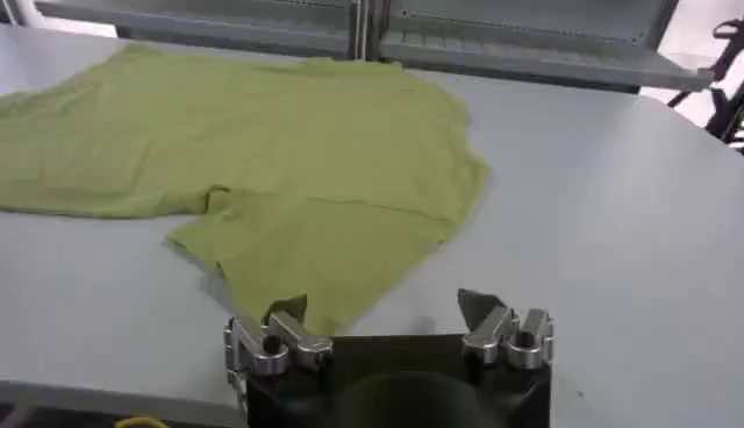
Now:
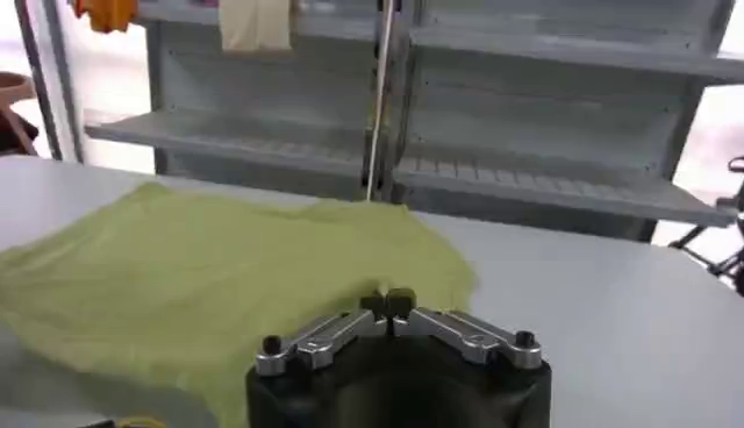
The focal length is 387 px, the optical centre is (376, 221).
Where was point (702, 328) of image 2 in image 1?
[671, 151]
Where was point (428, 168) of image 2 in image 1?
[414, 41]
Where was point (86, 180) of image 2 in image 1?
[65, 46]
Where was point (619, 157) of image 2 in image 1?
[607, 27]
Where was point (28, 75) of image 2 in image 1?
out of view
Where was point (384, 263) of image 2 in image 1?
[386, 107]
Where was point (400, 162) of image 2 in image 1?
[385, 36]
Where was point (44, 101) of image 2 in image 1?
out of view
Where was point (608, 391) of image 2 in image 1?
[589, 190]
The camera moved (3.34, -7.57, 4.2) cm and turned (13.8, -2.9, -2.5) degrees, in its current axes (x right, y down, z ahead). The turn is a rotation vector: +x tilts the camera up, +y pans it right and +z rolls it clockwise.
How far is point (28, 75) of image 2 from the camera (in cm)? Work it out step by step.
In image 1: out of view, so can't triangulate
Depth by eye ~ 184.8 cm
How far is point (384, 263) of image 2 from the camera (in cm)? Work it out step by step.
In image 1: (386, 107)
Lens distortion: small
Corrected for the turn = (386, 107) rotated by (-13.8, 2.9, 2.5) degrees = (408, 204)
Parallax in y = 204 - 263 = -59 px
Pixels from centre = 204 - 221 = -17 px
Depth = (focal length * move down - pixels from centre * move ahead) / parallax = (387 * (-7.57) - (-17) * 4.2) / (-59) = (-2929.59 - (-71.4)) / (-59) = -2858.19 / (-59) = 48.4 cm
